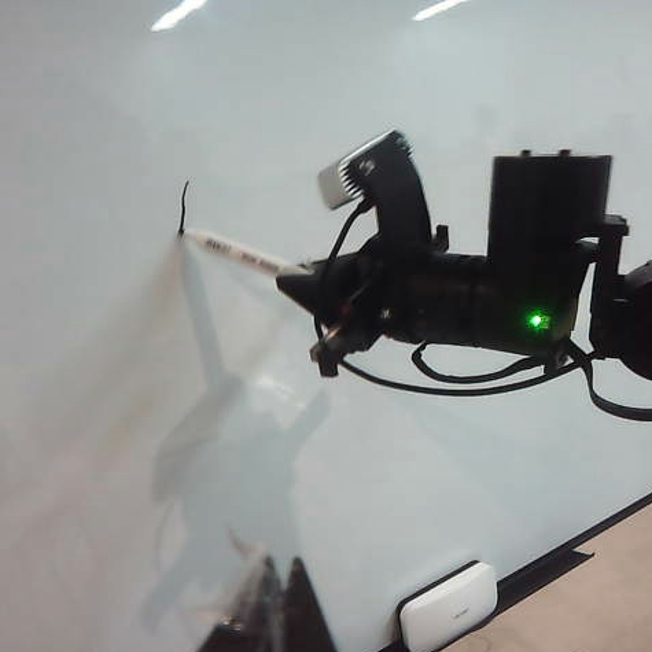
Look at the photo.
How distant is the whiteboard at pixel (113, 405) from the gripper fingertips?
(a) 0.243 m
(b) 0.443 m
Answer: b
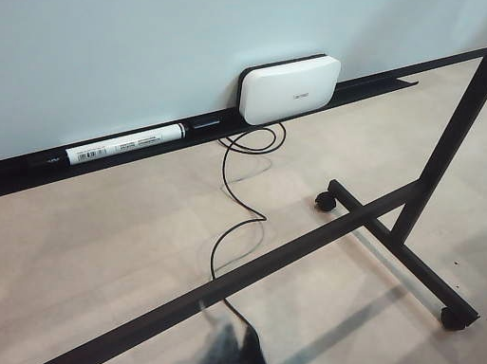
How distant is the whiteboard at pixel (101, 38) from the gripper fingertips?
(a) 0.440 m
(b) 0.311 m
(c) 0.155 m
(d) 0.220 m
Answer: b
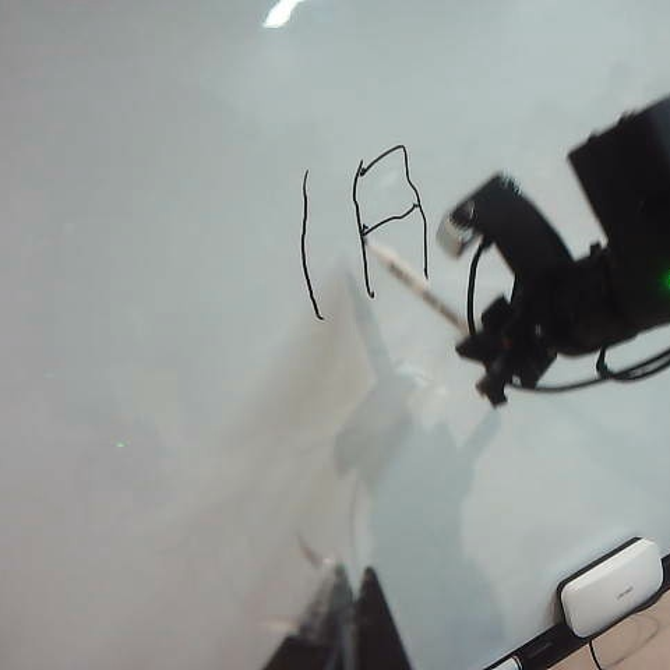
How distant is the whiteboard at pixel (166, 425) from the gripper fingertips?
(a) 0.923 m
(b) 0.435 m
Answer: b
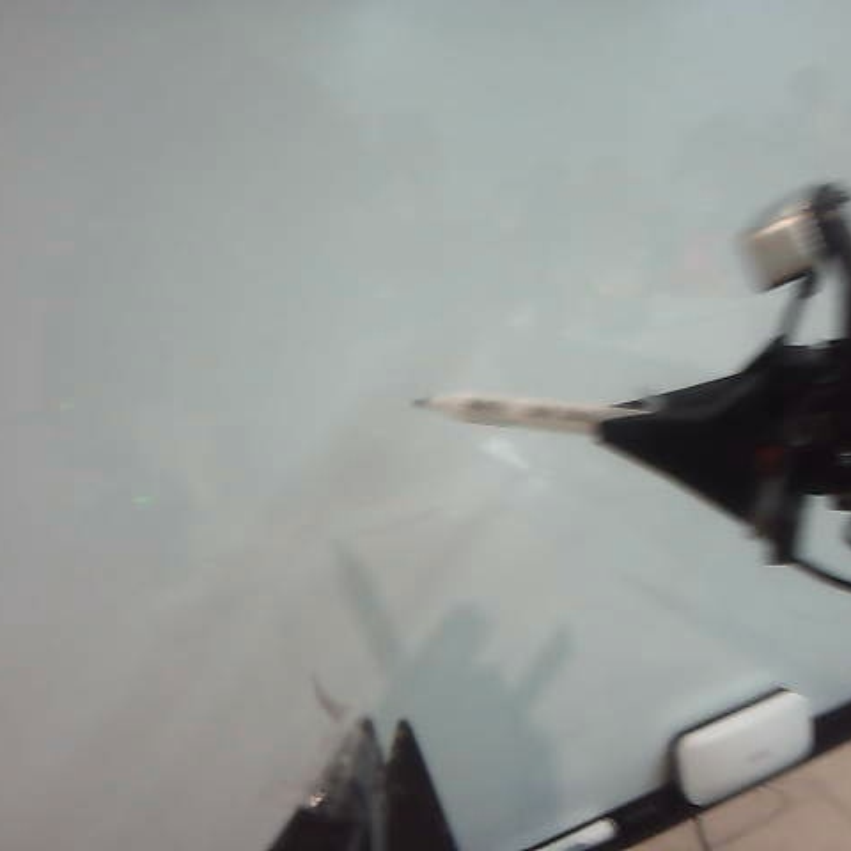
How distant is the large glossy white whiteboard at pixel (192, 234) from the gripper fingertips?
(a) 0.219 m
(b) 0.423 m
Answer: b
